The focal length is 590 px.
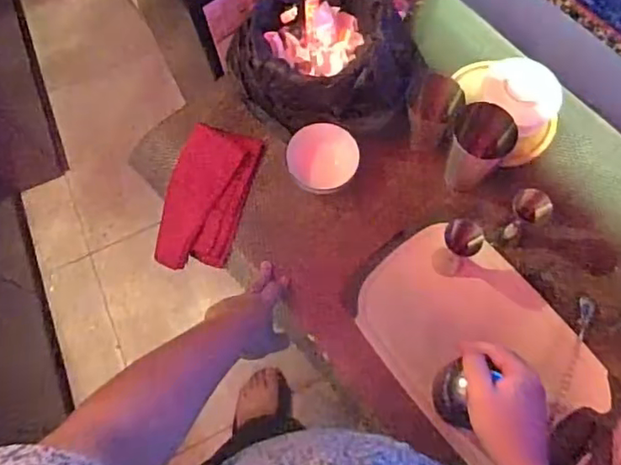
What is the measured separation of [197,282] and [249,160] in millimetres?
860

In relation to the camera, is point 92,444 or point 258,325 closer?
point 92,444

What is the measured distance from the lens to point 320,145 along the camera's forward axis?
0.95 metres

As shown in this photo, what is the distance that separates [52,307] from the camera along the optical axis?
182.7 cm

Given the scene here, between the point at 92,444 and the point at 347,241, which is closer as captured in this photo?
the point at 92,444

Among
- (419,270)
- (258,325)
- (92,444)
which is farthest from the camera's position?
(419,270)

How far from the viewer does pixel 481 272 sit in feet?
2.96

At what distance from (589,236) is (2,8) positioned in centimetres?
164.7

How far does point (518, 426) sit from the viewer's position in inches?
24.59

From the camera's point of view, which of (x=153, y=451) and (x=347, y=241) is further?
(x=347, y=241)

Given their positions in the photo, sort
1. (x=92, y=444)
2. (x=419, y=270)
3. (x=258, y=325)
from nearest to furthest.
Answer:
(x=92, y=444), (x=258, y=325), (x=419, y=270)

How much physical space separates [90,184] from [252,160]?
3.545 feet

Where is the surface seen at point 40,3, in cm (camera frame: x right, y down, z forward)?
(-99.0, -85.2, 210.3)

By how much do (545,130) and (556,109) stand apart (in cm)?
4.0

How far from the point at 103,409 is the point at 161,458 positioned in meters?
0.07

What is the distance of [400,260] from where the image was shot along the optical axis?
3.002 ft

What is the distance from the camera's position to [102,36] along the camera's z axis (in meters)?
2.08

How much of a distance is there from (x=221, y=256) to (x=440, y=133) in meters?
0.40

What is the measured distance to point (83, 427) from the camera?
52.9cm

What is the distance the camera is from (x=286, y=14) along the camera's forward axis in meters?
0.87

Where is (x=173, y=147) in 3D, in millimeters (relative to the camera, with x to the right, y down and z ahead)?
(-238, -157, 1036)

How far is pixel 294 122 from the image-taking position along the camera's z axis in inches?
37.17

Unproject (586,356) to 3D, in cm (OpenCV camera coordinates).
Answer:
(40.5, 17.3, 87.9)
